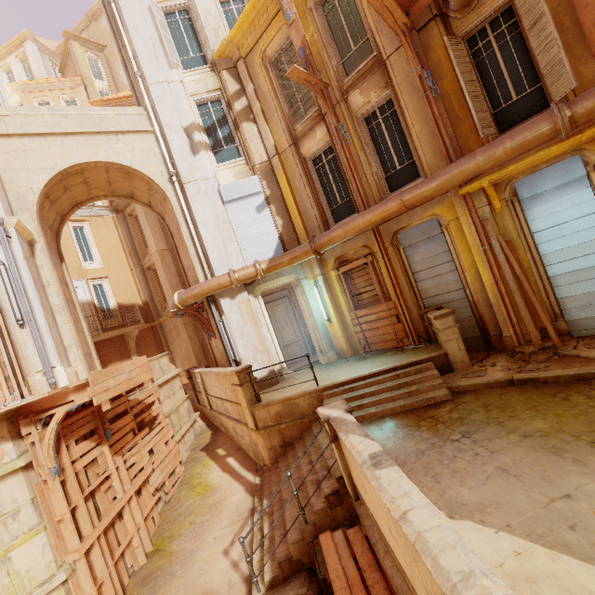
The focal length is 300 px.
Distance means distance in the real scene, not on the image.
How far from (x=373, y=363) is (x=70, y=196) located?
12.4 meters

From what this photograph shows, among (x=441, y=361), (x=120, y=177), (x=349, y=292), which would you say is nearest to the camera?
(x=441, y=361)

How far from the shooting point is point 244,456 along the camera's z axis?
10.5m

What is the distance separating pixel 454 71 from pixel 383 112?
6.74 ft

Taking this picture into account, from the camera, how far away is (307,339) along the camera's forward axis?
44.7 feet

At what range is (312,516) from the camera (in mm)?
5531

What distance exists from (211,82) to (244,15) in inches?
93.7

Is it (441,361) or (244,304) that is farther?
(244,304)

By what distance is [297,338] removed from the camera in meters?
13.7

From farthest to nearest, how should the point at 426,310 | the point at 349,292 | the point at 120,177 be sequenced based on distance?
the point at 120,177
the point at 349,292
the point at 426,310

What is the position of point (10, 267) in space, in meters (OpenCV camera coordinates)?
(-7.11, -0.75, 7.38)

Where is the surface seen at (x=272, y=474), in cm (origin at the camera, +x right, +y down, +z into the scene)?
(-68, 486, 816)

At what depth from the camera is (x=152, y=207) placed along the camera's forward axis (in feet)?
42.3

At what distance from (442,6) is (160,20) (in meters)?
10.0

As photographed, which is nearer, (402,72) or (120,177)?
(402,72)

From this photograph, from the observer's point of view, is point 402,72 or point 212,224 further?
point 212,224

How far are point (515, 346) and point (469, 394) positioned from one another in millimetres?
1971

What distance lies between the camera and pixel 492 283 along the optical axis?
743 centimetres

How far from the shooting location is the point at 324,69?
9273 mm

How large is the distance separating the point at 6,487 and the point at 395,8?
12607mm

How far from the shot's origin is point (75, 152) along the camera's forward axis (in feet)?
32.3

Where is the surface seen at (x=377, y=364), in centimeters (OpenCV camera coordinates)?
(233, 195, 861)

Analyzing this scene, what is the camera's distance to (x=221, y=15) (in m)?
11.6
